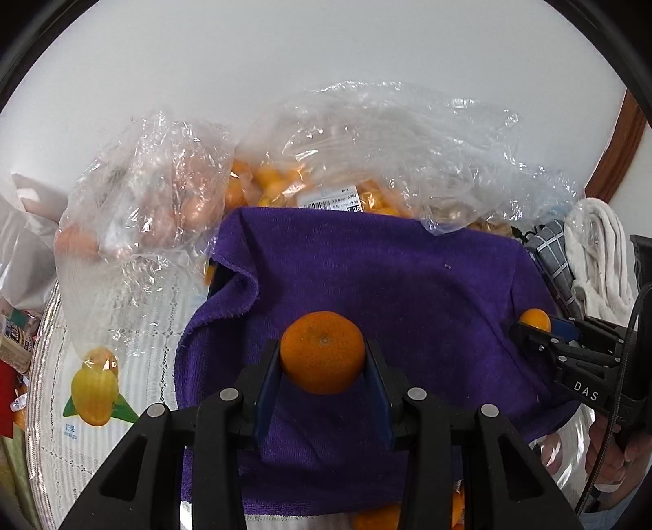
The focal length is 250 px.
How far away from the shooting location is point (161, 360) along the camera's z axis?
0.477 ft

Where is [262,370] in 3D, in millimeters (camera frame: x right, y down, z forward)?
(-24, 34, 91)

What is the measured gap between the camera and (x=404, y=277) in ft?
0.704

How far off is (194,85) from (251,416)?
0.298 metres

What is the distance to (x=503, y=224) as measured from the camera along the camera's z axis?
0.277 metres

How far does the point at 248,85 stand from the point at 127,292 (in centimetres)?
23.3

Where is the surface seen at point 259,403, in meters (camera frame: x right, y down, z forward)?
(-0.021, 0.039, 0.073)

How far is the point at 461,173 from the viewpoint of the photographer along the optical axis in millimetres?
228

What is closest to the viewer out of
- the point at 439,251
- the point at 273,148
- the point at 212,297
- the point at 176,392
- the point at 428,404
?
the point at 428,404

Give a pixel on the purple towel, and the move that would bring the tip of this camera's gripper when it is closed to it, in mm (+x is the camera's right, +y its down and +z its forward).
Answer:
[387,294], offset (52, -25, 71)

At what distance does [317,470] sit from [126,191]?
0.818 feet

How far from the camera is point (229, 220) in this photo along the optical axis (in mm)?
182

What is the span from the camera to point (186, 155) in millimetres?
171

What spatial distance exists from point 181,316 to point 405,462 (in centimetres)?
18.9

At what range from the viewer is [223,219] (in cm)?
18.3

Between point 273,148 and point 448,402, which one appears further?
point 273,148

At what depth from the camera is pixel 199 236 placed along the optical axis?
0.569 ft

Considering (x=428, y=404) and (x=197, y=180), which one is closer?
(x=428, y=404)
